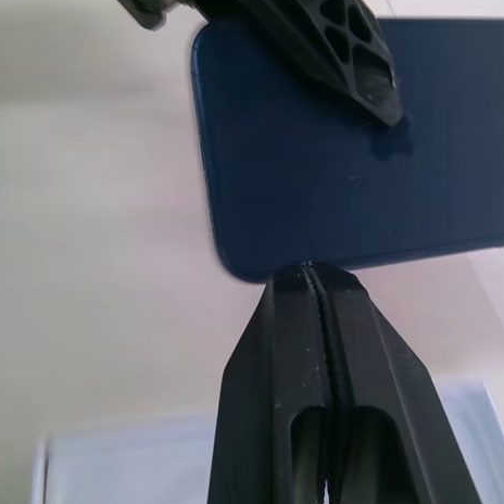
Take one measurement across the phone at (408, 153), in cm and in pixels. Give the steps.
Real span ≈ 7.1 cm
Endpoints: (406, 19), (410, 258)
Span in the image = √((410 - 406)² + (258 - 19)²) = 239 px
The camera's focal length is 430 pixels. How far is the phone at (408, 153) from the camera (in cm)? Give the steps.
Depth = focal length · real span / span in the image = 430 · 7.1 / 239 = 12.8 cm
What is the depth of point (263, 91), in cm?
11.5
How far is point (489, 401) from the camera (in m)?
0.207
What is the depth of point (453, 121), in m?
0.127
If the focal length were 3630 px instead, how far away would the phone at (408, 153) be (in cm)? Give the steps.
Depth = focal length · real span / span in the image = 3630 · 7.1 / 239 = 107.8 cm
